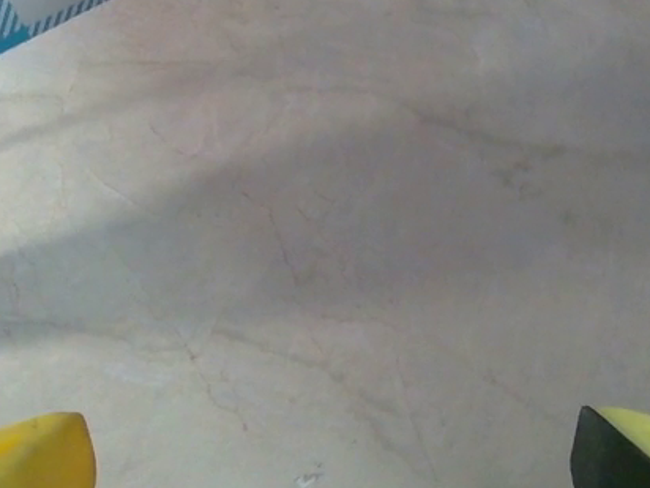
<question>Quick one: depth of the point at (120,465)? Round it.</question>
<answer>29cm</answer>
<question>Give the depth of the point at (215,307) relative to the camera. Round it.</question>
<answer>34cm</answer>
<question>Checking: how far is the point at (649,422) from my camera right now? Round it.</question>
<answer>9cm</answer>
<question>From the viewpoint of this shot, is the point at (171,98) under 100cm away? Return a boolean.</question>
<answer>True</answer>
